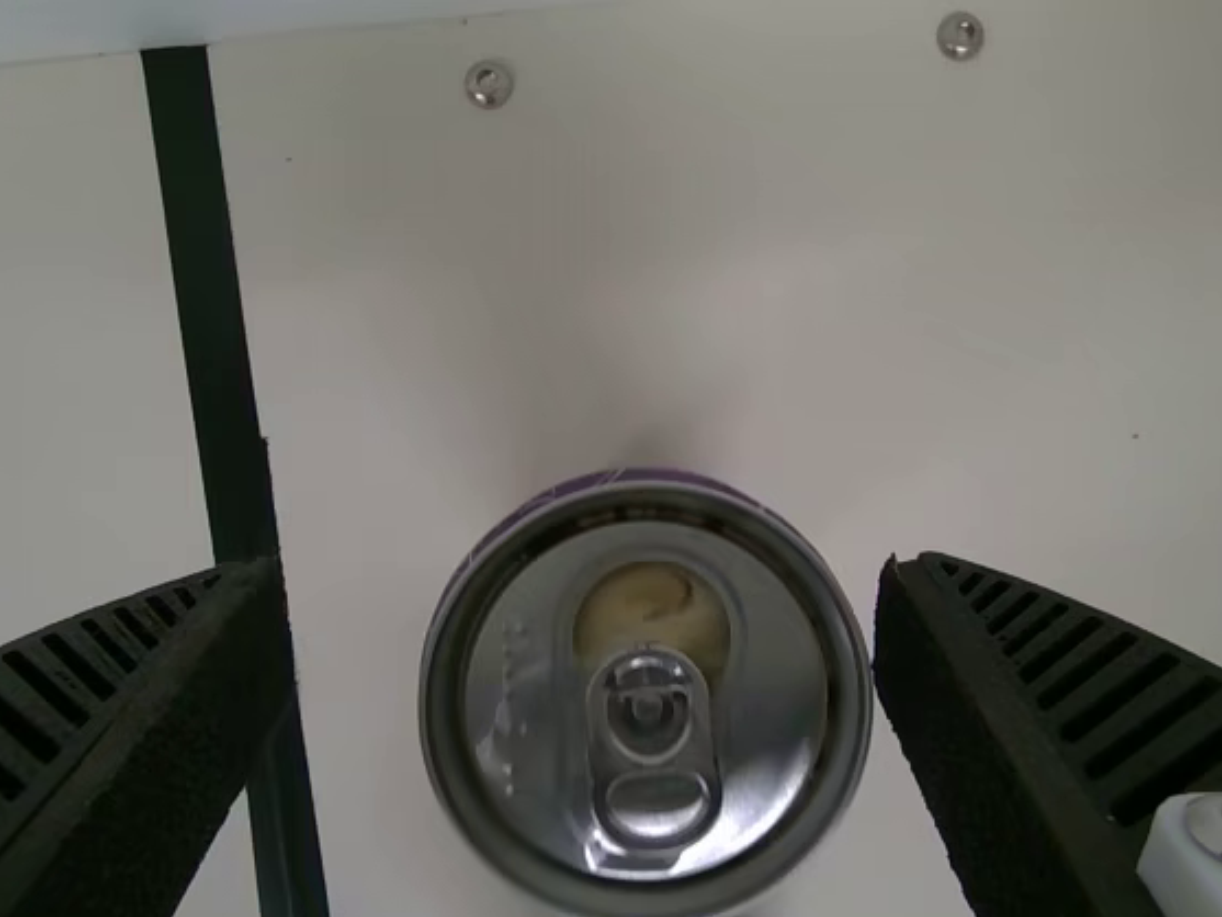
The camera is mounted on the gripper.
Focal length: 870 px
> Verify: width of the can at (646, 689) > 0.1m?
no
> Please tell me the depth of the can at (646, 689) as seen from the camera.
I'd estimate 10.4cm.
